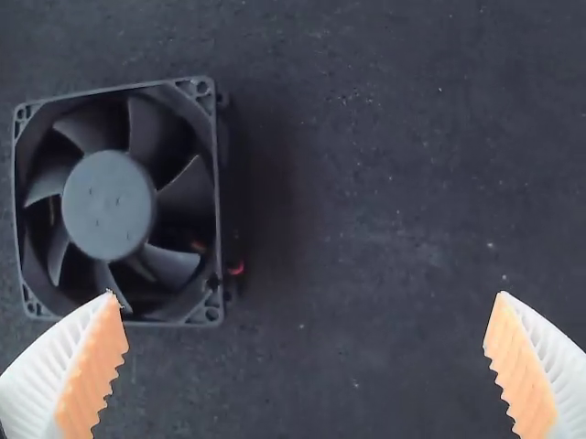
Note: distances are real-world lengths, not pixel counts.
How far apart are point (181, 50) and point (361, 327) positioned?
14.2 cm

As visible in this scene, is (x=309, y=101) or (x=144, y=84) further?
(x=309, y=101)

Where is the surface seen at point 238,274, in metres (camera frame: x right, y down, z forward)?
(-0.026, 0.018, 0.209)

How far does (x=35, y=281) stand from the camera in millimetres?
181

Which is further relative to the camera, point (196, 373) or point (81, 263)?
point (196, 373)

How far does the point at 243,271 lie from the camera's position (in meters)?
0.21

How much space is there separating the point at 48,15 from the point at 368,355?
22.7 cm

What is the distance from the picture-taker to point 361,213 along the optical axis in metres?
0.20

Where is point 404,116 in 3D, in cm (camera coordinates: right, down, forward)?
(4.3, -4.7, 20.0)

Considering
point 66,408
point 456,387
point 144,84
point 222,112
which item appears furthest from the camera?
point 456,387

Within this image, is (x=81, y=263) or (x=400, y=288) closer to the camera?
(x=81, y=263)

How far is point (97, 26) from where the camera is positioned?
0.659 feet

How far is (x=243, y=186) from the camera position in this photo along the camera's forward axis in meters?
0.21

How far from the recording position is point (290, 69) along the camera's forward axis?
0.656 feet

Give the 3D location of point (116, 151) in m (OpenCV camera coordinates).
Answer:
(-0.068, -0.029, 0.175)

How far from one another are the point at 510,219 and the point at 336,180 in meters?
0.08

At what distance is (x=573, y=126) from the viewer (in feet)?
0.64

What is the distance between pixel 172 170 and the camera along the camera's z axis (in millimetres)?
181

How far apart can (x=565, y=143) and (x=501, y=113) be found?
0.04m

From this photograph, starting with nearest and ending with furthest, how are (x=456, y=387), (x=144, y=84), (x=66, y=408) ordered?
(x=66, y=408)
(x=144, y=84)
(x=456, y=387)

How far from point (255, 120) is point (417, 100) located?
0.223 feet

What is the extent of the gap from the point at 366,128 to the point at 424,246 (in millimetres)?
54

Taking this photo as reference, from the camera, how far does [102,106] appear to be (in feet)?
0.58
